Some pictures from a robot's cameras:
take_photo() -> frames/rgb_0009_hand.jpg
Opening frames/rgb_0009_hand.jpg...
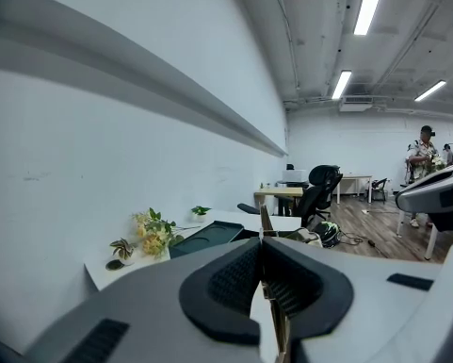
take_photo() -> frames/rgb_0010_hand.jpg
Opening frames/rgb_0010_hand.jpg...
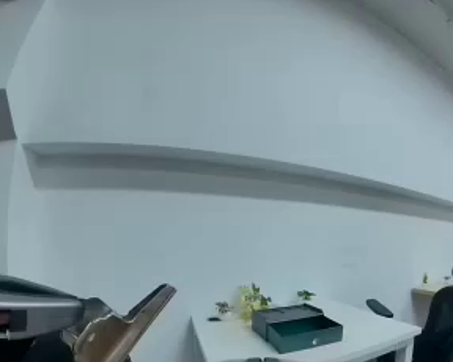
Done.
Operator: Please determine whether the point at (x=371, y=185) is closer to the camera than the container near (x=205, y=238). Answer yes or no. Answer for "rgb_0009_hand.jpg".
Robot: no
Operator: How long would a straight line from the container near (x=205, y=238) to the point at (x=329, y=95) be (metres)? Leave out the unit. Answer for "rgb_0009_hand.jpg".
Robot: 4.49
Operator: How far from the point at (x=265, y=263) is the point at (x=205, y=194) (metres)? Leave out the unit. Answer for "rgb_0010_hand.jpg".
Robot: 0.46
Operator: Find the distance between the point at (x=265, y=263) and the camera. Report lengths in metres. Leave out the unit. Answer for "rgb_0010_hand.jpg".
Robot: 1.13
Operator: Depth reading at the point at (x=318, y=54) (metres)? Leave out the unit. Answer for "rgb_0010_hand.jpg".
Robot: 1.39
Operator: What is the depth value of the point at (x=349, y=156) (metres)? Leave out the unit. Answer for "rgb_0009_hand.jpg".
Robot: 3.13
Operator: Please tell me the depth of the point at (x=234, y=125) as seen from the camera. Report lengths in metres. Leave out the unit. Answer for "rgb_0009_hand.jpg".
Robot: 1.30
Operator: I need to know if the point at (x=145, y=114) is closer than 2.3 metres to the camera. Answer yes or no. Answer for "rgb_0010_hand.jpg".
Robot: yes
